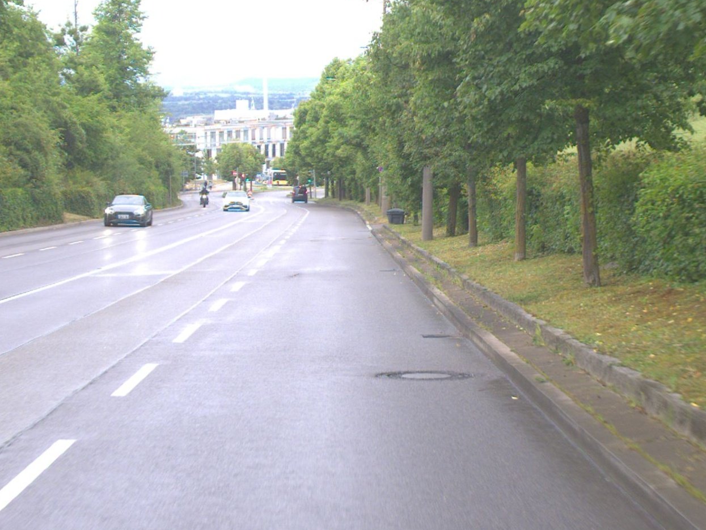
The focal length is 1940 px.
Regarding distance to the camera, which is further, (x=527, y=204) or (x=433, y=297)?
(x=527, y=204)

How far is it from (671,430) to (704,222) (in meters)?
8.52

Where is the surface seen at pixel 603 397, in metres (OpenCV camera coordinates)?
(1.84, 0.96, 14.30)

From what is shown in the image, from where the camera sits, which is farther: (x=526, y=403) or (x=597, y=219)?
(x=597, y=219)

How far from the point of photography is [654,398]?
42.5 ft

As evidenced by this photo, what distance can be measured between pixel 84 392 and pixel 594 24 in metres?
5.02

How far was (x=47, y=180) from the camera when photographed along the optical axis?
77.6 metres

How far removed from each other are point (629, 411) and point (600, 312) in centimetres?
698

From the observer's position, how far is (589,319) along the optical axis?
1938cm

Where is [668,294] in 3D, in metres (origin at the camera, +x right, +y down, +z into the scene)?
(3.30, 0.30, 20.41)

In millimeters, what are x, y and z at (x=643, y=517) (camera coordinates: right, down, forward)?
(1450, 1254, 9762)

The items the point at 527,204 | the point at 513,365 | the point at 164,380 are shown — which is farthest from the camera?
the point at 527,204

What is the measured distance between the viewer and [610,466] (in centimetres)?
1159

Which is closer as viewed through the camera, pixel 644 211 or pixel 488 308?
pixel 644 211

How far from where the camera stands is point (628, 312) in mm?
19368

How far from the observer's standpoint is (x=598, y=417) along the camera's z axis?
42.5ft

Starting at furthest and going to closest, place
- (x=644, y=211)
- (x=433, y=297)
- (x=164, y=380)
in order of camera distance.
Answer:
(x=433, y=297)
(x=644, y=211)
(x=164, y=380)

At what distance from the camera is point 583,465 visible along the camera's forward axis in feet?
38.8

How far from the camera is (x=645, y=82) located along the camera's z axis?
24.4 meters

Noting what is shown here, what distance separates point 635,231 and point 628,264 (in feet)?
3.52

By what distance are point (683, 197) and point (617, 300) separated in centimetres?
137

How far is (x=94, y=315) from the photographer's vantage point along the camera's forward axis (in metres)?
25.6

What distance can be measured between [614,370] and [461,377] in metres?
2.67
